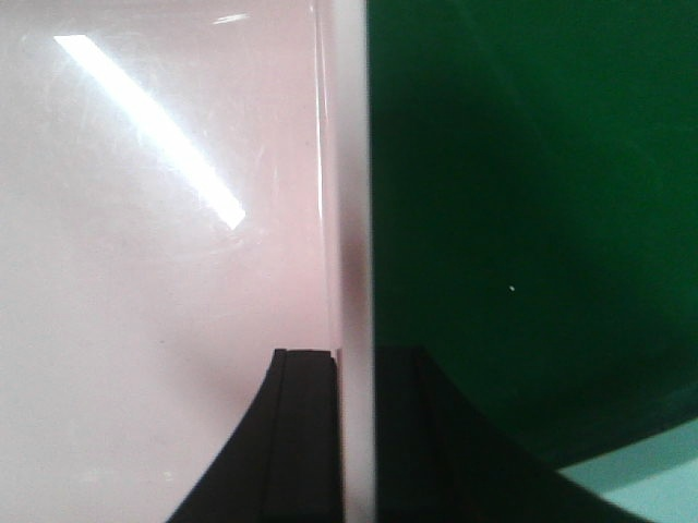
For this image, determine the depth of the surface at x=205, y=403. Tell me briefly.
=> Close to 202 mm.
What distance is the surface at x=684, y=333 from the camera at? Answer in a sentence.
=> I'd say 274 mm.
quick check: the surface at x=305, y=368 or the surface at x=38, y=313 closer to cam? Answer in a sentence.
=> It's the surface at x=305, y=368.
